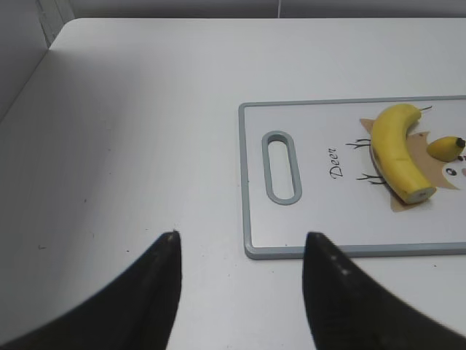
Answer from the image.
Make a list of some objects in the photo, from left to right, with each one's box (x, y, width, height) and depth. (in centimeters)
1. yellow banana: [371, 104, 65, 99]; 39.2 cm
2. yellow banana: [427, 136, 39, 27]; 41.0 cm

